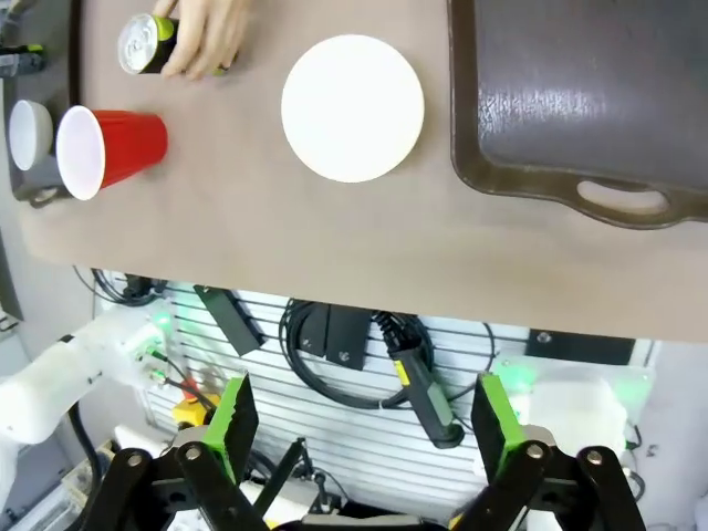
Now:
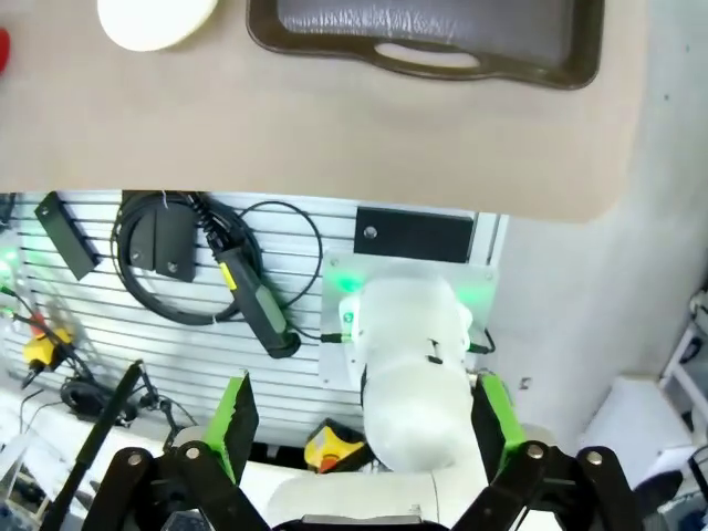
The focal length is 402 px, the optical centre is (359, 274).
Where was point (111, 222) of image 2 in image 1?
[281, 308]
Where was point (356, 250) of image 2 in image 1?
[527, 352]
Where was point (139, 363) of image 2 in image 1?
[301, 439]
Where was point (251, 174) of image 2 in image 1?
[449, 301]
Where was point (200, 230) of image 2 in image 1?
[374, 324]
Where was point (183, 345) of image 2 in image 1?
[344, 424]
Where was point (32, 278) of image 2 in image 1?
[186, 345]
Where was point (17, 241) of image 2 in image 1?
[170, 310]
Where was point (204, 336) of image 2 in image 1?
[367, 418]
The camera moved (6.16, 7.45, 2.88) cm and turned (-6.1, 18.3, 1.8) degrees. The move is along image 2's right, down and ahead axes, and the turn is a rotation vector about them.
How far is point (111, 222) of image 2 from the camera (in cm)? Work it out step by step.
In image 1: (281, 308)
Lens distortion: too large to triangulate
Depth: about 52.5 cm
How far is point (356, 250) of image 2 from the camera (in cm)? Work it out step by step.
In image 1: (527, 352)
Lens distortion: too large to triangulate
Depth: about 51.8 cm
